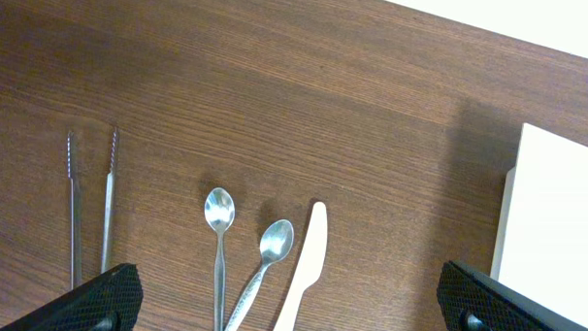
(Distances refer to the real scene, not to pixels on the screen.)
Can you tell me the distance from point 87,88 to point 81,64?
0.03 meters

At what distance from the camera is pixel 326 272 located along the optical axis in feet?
0.97

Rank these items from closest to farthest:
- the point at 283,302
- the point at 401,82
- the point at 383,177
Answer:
the point at 283,302 < the point at 383,177 < the point at 401,82

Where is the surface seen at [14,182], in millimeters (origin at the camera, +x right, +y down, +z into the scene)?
(-260, 16, 288)

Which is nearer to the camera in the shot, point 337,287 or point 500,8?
point 337,287

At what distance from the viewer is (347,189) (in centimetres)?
32.2

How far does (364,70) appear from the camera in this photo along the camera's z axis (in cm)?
36.5

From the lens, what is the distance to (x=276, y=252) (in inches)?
11.23

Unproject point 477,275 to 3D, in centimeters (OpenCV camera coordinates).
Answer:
(4.7, 2.8, 8.0)

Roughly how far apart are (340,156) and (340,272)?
0.378 feet

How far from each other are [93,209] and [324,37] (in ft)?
1.00

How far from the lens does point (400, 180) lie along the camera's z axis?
33.1cm

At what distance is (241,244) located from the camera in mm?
295

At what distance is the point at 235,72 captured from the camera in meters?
0.35

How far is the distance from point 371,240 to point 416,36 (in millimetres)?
256

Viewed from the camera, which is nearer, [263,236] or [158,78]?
[263,236]

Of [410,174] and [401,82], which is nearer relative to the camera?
[410,174]

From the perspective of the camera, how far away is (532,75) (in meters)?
0.39

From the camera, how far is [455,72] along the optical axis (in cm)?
37.8

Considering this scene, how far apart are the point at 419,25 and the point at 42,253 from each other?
471 millimetres

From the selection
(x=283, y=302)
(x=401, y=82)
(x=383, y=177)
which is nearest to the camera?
(x=283, y=302)

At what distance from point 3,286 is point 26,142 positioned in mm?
131

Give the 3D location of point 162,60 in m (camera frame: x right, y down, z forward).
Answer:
(-0.143, -0.114, 0.340)
